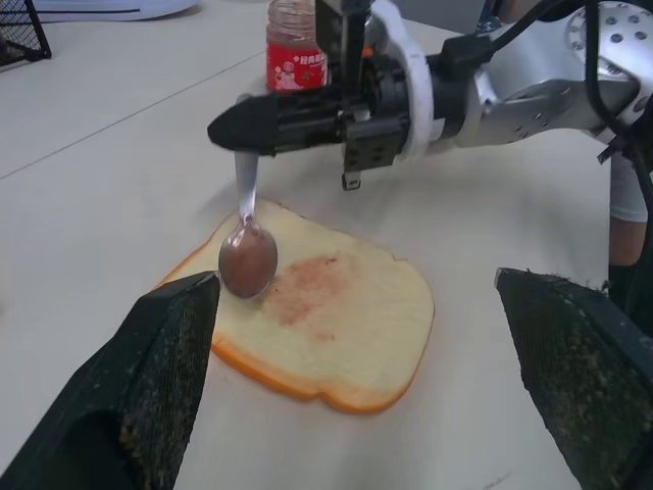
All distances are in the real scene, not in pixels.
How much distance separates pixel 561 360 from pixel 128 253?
0.768 ft

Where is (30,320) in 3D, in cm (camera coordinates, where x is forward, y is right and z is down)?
(20.4, -15.2, 3.7)

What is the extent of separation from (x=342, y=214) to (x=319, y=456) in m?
0.16

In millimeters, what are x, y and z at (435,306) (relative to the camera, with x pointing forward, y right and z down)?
(240, 64, 35)

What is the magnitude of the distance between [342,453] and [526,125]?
0.21 meters

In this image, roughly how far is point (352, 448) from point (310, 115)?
16.6cm

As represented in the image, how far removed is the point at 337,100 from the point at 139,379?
19.1 cm

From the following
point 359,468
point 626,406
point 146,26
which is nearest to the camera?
point 626,406

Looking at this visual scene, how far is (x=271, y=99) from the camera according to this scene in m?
0.22

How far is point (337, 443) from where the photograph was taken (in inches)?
6.99

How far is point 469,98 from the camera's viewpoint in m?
0.22

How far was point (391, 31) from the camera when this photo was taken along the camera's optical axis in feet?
0.72

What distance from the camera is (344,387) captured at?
18.7 centimetres

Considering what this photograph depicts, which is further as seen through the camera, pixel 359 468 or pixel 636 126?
pixel 636 126

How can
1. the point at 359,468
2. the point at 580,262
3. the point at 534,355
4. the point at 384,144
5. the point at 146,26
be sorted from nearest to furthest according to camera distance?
the point at 534,355 < the point at 359,468 < the point at 384,144 < the point at 580,262 < the point at 146,26

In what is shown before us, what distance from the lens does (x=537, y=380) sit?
8.4 cm

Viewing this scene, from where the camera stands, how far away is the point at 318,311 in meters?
0.22

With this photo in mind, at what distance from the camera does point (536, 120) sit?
236 millimetres

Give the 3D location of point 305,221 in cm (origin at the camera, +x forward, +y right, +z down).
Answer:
(26.7, -1.4, -1.7)

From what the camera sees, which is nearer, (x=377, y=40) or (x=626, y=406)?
(x=626, y=406)

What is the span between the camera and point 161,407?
0.218ft

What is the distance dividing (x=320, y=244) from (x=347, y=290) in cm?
3.8

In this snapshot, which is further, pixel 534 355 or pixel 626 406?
pixel 534 355
